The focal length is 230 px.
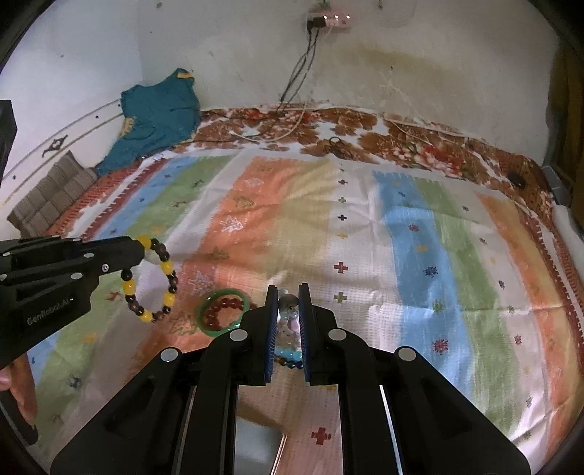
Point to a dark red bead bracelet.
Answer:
(222,311)

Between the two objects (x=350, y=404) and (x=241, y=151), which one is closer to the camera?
(x=350, y=404)

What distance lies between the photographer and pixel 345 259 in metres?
0.323

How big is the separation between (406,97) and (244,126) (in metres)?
0.635

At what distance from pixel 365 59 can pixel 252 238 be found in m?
0.785

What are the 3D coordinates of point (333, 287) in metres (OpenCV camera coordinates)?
(0.053, 0.062, 0.279)

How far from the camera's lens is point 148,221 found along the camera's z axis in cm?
38.8

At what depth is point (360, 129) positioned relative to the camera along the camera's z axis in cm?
68.5

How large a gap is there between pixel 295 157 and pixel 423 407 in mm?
594

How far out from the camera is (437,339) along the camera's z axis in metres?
0.219

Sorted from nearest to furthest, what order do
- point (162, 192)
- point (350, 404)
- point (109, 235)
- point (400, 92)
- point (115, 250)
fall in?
point (350, 404)
point (115, 250)
point (109, 235)
point (162, 192)
point (400, 92)

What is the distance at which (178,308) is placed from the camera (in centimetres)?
26.4

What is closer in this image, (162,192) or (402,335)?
(402,335)

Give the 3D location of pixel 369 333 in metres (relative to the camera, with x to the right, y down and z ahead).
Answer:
(0.091, 0.110, 0.234)

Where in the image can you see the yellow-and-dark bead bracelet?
(153, 281)

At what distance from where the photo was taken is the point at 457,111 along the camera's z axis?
0.609 metres

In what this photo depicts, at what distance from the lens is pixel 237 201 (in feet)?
1.402

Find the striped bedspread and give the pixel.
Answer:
[412,238]

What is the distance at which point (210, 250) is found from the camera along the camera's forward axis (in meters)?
0.344

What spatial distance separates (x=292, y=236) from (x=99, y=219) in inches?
19.27
